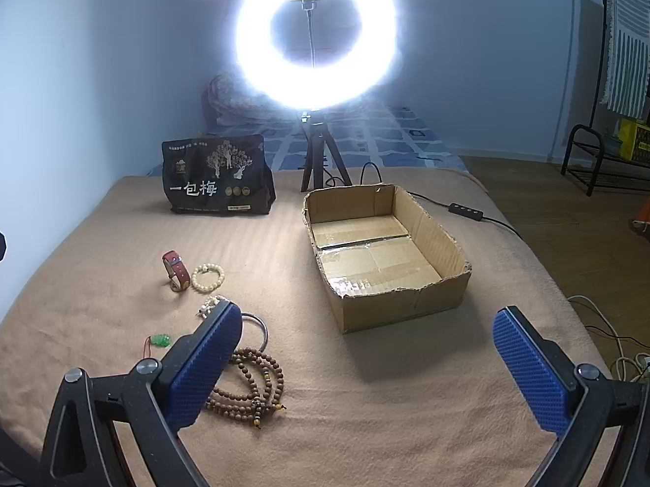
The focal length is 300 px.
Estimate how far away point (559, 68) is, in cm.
162.2
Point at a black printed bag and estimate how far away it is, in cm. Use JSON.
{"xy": [224, 176], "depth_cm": 54.1}
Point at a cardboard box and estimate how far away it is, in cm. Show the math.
Location: (388, 264)
Endpoints: (318, 265), (447, 233)
Apparent size = sqrt((447 - 318)^2 + (265 - 233)^2) = 133 px
True size: about 19.1 cm
Distance from the camera = focal length * true size / apparent size = 300 * 19.1 / 133 = 43.1 cm
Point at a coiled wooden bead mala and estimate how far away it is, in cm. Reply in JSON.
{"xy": [251, 407], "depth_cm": 24.0}
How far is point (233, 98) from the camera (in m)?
1.172
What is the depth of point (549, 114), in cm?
180.2
